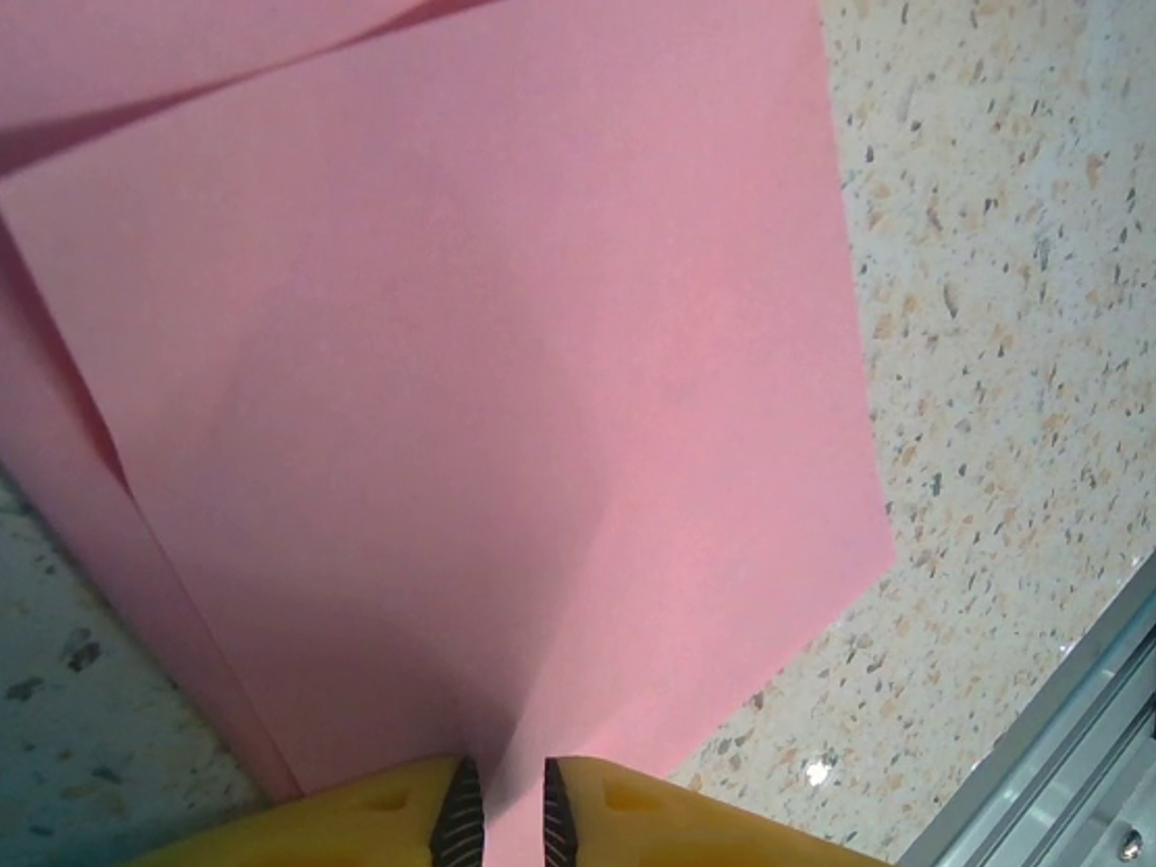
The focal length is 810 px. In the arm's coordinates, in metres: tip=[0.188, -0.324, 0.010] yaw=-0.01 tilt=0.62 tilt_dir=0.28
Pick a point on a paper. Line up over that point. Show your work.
Paper: at (493, 375)
Spot straight below the gripper: (495, 787)
Error right in the image ≈ 0.000 m
Error up in the image ≈ 0.048 m
Image right, in the arm's axes = (cos(yaw), sin(yaw)) = (cos(-0.01), sin(-0.01)) = (1.000, -0.010)
Image up, in the arm's axes = (-sin(yaw), cos(yaw)) = (0.010, 1.000)
Move = error right × image right + error up × image up = 0.000 × (1.000, -0.010) + 0.048 × (0.010, 1.000) = (0.000, 0.048) m
Goal = tip + move = (0.188, -0.324) + (0.000, 0.048) = (0.188, -0.276) m
Length of the move = √(0.000² + 0.048²) = 0.048 m
Lined up before the move (within 0.02 m)? 0.048 ≥ 0.02, so no
